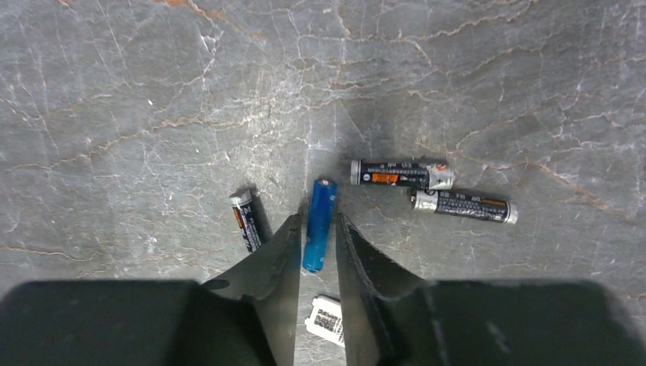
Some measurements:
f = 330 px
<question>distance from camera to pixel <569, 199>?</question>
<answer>13.8 cm</answer>
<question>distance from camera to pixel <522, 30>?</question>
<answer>12.1 cm</answer>
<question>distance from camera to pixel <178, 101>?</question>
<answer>14.5 cm</answer>
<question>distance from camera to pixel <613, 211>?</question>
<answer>13.7 cm</answer>
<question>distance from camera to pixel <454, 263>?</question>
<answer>15.4 cm</answer>
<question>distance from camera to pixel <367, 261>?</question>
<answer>9.0 cm</answer>
